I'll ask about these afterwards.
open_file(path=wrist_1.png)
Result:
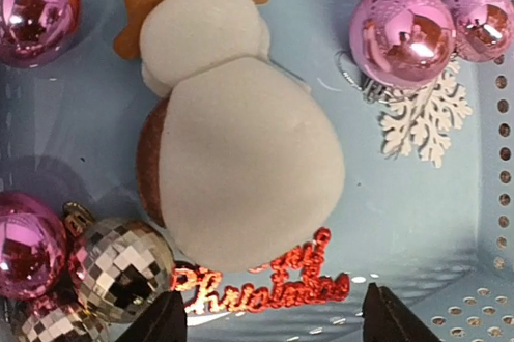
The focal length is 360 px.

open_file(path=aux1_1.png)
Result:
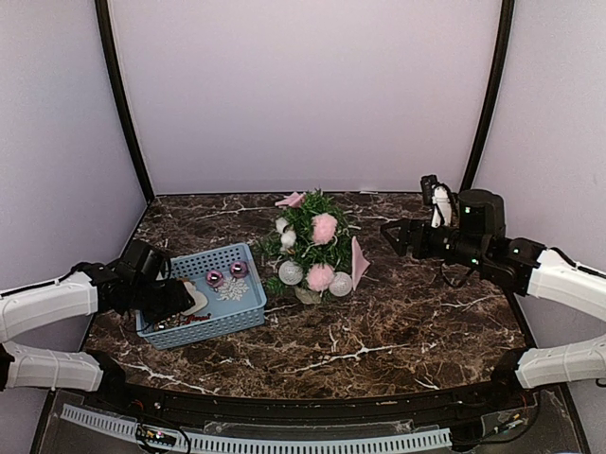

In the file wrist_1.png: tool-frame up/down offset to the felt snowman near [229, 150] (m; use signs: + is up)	0.025
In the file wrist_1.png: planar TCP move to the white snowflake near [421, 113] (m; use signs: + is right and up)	0.081, 0.016
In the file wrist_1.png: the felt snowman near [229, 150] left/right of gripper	left
